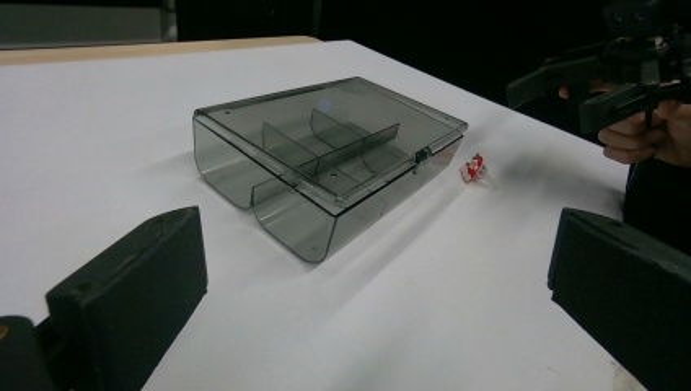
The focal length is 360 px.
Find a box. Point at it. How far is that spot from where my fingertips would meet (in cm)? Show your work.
Where the fingertips would meet: pixel (375, 219), depth ≈ 11.4 cm
Box: pixel (315, 153), depth ≈ 22.3 cm
Ahead = object depth − fingertip depth = 22.3 − 11.4 = 10.9 cm
Right of the fingertips ≈ -2.9 cm
Down from the fingertips ≈ -3.4 cm
Straight-line distance = √(ahead² + right² + down²) = √(10.9² + (-2.9)² + (-3.4)²) = 11.8 cm
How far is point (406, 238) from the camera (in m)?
0.250
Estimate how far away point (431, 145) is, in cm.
26.4
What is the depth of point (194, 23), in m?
1.895
